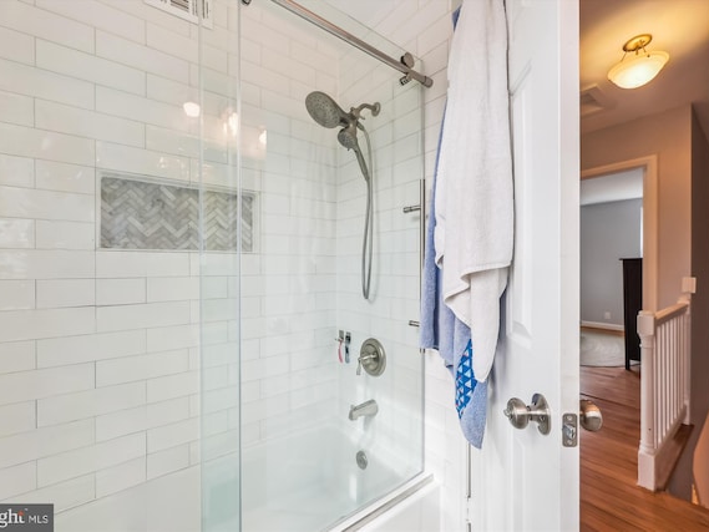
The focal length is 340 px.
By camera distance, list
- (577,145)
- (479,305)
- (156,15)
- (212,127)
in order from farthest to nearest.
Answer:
(156,15), (212,127), (479,305), (577,145)

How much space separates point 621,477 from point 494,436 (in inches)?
66.7

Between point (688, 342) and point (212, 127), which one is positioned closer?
point (212, 127)

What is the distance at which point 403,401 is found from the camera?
1.56 m

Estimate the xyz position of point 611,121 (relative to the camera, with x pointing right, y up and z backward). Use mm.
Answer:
(2280, 1283, -2902)

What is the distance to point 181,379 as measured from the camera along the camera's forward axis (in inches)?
61.0

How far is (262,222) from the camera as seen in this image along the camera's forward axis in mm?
1545

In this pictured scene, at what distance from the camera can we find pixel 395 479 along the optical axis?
4.77ft

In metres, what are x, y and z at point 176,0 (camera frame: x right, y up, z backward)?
(-0.76, 1.13, -1.46)

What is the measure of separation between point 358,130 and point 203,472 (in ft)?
4.96

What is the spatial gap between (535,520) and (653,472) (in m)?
1.83

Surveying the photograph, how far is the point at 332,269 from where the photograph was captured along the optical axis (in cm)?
171

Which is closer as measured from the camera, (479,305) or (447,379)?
(479,305)

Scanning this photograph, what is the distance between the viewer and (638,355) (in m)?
4.06

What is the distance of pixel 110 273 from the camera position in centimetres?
140

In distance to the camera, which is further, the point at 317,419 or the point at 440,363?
the point at 317,419

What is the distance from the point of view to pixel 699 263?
275cm

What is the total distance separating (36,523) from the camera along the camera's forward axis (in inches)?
49.5

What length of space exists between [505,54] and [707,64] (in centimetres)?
233

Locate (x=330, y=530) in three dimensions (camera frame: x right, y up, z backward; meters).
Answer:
(-0.08, -0.94, -1.21)

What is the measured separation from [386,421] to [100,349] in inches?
49.6

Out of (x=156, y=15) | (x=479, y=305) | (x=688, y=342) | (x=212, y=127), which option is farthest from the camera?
(x=688, y=342)

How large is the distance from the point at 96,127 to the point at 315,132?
87 centimetres
